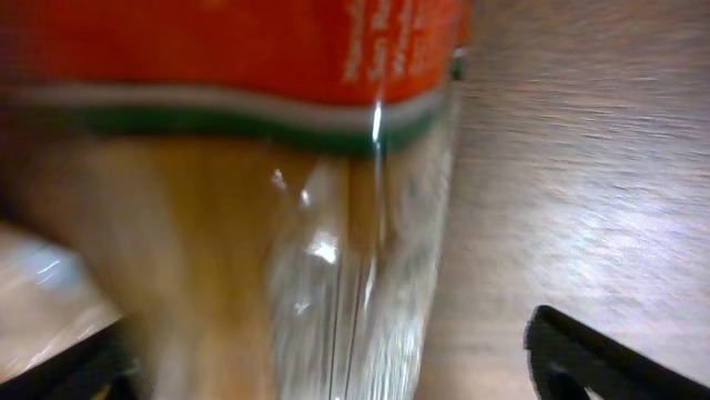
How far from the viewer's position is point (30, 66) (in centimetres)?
9.7

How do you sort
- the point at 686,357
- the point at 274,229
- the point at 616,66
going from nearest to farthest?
the point at 616,66 → the point at 274,229 → the point at 686,357

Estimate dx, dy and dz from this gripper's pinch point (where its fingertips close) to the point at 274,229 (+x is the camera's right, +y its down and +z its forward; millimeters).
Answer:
(-26, -24, 25)

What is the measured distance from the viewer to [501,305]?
140mm

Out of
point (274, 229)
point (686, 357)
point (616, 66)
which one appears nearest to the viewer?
point (616, 66)

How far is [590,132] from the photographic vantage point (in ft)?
0.34

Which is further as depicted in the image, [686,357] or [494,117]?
[686,357]

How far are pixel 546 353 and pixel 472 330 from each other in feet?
0.21

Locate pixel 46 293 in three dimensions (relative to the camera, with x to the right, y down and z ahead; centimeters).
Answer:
(-10.7, 3.2, 12.3)

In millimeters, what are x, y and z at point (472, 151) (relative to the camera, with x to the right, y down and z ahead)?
(35, -15, 107)

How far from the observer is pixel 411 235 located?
0.12 m

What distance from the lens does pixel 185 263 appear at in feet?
0.41

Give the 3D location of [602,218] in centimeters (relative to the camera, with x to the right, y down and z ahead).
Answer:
(8.2, 0.6, 11.7)

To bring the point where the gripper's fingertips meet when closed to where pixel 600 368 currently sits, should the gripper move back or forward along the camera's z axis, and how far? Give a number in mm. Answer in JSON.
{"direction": "back", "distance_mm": 27}

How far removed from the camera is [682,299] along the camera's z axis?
0.14 metres

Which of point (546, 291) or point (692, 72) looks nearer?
point (692, 72)

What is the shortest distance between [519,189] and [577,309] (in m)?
0.06

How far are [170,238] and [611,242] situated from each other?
0.15 meters

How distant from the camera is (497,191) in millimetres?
115

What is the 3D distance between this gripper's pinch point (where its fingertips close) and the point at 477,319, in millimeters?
72

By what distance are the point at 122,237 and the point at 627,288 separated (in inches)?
7.18

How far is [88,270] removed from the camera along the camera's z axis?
12.6 centimetres

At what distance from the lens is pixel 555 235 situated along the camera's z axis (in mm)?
122

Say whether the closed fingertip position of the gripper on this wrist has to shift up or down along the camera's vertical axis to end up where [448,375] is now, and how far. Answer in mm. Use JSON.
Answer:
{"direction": "down", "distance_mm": 46}

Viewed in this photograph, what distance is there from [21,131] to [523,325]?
186 mm

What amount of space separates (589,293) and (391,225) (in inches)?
3.30

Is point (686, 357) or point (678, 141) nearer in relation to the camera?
point (678, 141)
